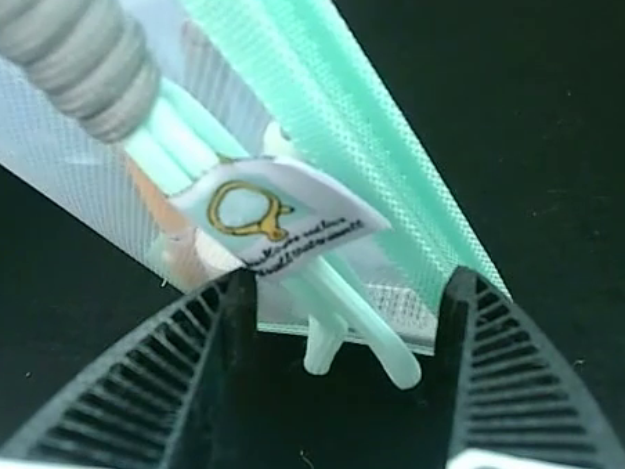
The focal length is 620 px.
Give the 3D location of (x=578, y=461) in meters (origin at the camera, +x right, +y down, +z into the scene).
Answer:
(0.035, 0.029, 0.084)

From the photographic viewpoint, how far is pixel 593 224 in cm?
22.3

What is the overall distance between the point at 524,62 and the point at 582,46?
24mm

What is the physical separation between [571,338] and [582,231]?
4.1 cm

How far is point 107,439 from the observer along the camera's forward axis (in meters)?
0.090

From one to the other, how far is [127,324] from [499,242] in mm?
176

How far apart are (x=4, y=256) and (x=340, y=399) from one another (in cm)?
25.9

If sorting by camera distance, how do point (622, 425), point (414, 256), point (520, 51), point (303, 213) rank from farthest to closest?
point (520, 51) > point (622, 425) > point (414, 256) > point (303, 213)

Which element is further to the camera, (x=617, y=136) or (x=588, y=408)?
(x=617, y=136)

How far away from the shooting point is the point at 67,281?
34.3 cm

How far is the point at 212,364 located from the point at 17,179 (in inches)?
15.29

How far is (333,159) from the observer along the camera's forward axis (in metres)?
0.124

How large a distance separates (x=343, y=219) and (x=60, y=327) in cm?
24.9

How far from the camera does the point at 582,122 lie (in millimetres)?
249

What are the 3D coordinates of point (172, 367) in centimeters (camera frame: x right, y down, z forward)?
(-2.3, 2.2, 10.5)

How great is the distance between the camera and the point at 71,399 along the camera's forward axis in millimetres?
94

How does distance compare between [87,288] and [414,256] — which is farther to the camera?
[87,288]

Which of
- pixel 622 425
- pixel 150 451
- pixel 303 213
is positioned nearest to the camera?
pixel 150 451

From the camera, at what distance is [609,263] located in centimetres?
21.3

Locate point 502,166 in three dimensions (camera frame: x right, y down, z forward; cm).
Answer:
(7.7, -2.8, 25.5)

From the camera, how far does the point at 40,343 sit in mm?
323

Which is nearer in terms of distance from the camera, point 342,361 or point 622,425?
point 622,425

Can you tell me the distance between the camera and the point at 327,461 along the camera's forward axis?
0.730 ft
